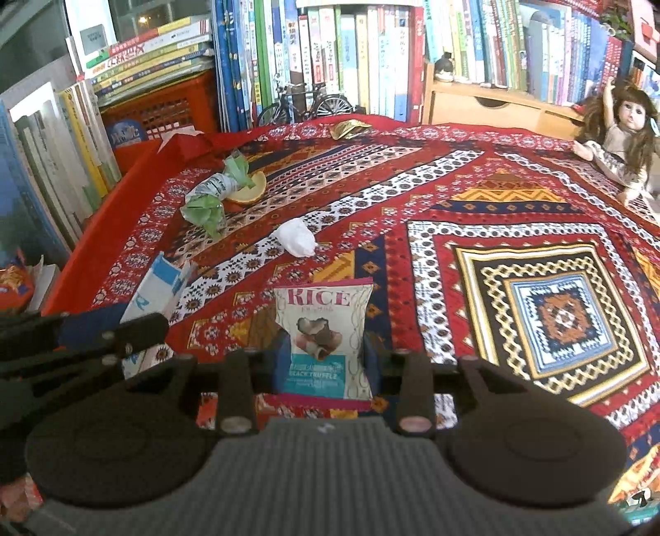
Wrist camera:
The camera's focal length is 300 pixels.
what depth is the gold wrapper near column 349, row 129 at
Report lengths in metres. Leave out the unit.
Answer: 0.474
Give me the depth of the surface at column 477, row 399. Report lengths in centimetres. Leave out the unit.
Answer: 6.2
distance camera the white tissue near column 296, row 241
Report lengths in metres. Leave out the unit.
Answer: 0.289
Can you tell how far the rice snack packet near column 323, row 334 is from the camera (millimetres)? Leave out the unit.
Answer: 141
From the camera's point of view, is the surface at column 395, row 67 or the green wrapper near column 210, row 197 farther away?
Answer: surface at column 395, row 67
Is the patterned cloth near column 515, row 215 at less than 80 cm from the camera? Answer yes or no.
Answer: Yes.
